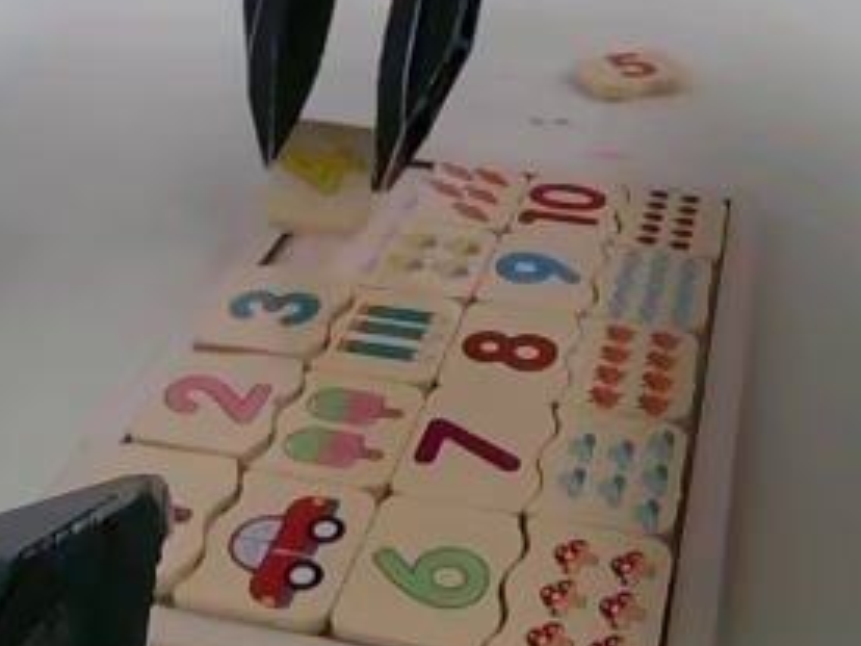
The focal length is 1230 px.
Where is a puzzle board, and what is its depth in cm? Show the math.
Pixel: (444, 432)
Edge pixels: (126, 404), (730, 475)
Apparent size = √((730 − 126)² + (475 − 404)²) = 608 px
True size ≈ 12.5 cm
Depth = focal length × true size ÷ apparent size = 1230 × 12.5 ÷ 608 = 25.3 cm
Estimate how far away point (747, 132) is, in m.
0.39
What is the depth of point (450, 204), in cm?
33.1
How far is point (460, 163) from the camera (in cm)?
36.4
